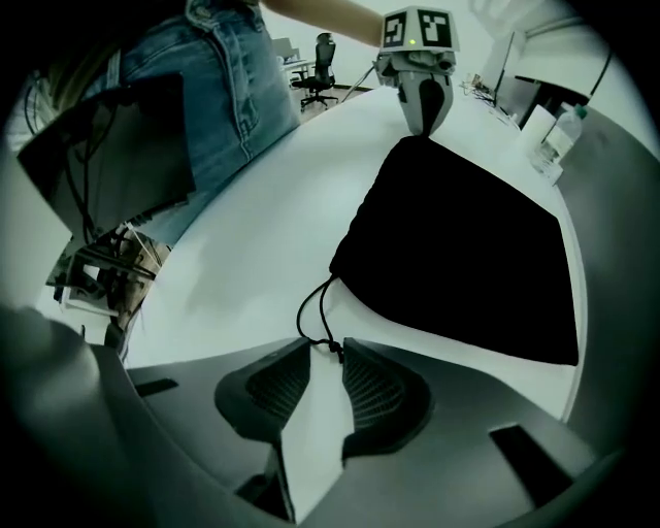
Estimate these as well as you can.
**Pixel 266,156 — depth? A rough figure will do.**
Roughly 21 cm

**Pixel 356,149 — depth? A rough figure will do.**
Roughly 19 cm

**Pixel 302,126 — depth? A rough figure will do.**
Roughly 24 cm

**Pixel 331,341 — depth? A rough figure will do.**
Roughly 10 cm

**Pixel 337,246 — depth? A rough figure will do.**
Roughly 13 cm

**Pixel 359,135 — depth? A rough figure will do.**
Roughly 20 cm

